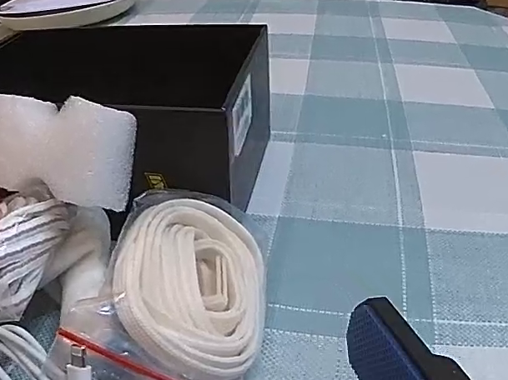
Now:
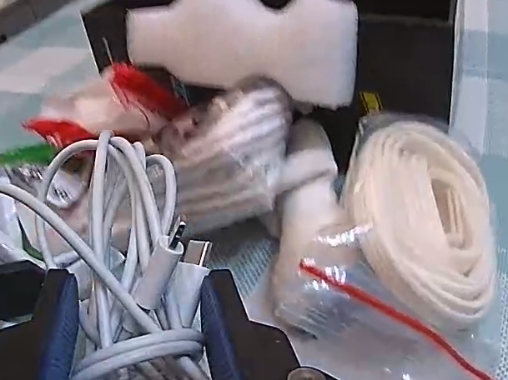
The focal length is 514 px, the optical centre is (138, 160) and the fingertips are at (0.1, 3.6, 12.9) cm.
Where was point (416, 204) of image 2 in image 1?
[174, 274]
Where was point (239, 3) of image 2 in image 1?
[29, 114]
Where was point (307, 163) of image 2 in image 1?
[83, 244]
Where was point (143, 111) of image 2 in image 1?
out of view
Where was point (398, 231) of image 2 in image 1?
[152, 300]
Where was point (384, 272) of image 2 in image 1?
[139, 336]
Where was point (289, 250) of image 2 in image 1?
[63, 319]
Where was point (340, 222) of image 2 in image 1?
[103, 293]
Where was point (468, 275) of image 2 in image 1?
[230, 334]
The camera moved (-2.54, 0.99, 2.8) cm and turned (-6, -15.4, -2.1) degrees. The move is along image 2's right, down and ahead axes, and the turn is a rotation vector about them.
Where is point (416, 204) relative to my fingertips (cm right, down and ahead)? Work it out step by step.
Match in image 1: (174, 274)
Lens distortion: too large to triangulate
Depth ≈ 13.8 cm
Right of the camera ≈ 8.4 cm
Down from the camera ≈ 1.3 cm
Offset = (right, down, depth) - fingertips = (8.4, 1.3, 13.8) - (0.1, 3.6, 12.9) = (8.3, -2.3, 0.9) cm
Is that point where the fingertips would close? no
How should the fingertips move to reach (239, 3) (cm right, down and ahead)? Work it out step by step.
Match in image 1: (29, 114)
Lens distortion: too large to triangulate
Depth ≈ 17.7 cm
Right of the camera ≈ 3.7 cm
Down from the camera ≈ -5.7 cm
Offset = (right, down, depth) - fingertips = (3.7, -5.7, 17.7) - (0.1, 3.6, 12.9) = (3.6, -9.3, 4.8) cm
Is that point where the fingertips would close? no
